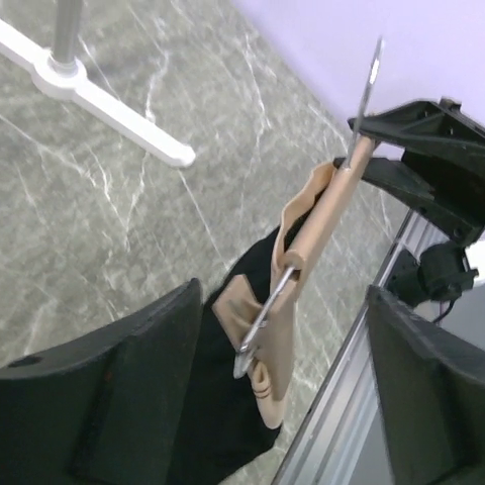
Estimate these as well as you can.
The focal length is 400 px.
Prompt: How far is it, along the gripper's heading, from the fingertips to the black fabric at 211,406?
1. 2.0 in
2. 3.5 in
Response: 1.

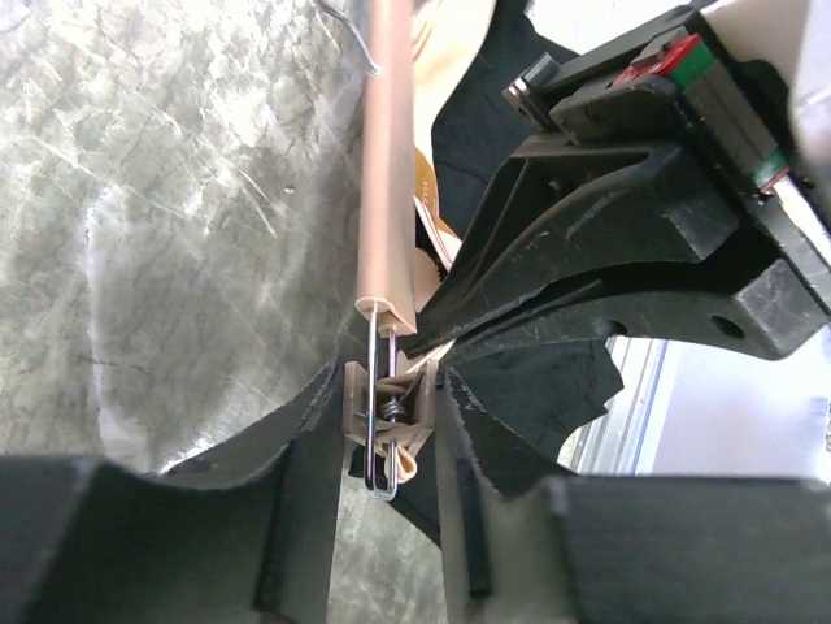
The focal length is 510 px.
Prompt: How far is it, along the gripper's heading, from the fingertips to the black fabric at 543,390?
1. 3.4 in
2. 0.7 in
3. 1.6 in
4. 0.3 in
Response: 1.

